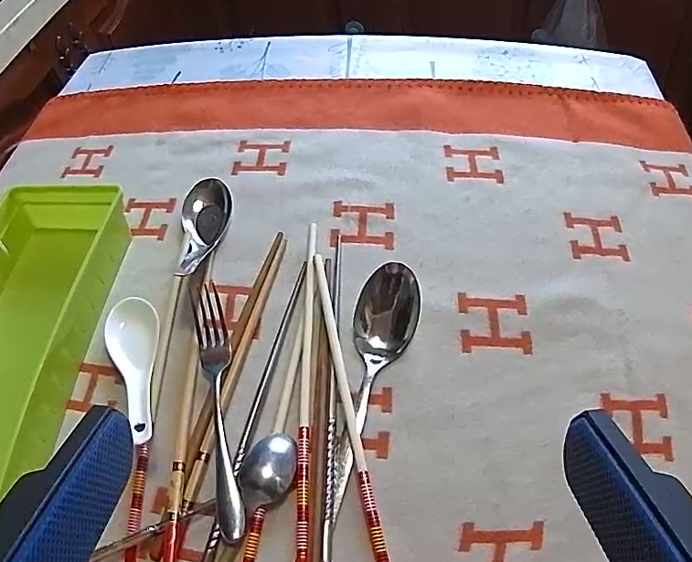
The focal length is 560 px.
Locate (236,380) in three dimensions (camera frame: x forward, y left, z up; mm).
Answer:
(343, 69, -63)

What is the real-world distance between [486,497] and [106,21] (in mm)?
809

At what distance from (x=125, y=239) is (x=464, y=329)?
0.261m

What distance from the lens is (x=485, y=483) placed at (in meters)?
0.294

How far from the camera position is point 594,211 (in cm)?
40.4

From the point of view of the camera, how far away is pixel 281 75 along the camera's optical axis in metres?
0.546

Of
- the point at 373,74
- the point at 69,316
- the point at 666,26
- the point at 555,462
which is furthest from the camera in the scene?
the point at 666,26

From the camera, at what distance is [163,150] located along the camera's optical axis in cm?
48.2

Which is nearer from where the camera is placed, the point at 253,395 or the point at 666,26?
the point at 253,395

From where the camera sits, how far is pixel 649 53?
0.958 m

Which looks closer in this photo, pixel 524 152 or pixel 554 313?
pixel 554 313

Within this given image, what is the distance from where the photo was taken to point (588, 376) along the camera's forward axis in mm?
326

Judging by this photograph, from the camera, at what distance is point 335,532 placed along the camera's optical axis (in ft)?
0.935

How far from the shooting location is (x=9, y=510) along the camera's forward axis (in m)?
0.077

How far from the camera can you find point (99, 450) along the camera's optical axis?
10.0cm

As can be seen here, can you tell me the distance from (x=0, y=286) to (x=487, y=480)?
390mm

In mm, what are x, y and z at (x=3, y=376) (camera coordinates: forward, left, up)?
(352, 251, -72)

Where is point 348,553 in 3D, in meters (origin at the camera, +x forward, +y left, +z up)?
(0.278, -0.001, -0.147)

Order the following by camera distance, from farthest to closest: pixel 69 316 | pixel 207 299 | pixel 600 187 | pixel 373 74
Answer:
pixel 373 74 → pixel 600 187 → pixel 207 299 → pixel 69 316

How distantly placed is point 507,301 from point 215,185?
0.240 metres

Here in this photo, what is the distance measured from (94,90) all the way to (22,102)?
0.108 metres

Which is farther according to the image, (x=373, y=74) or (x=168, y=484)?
(x=373, y=74)

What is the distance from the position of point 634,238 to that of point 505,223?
10.3 cm
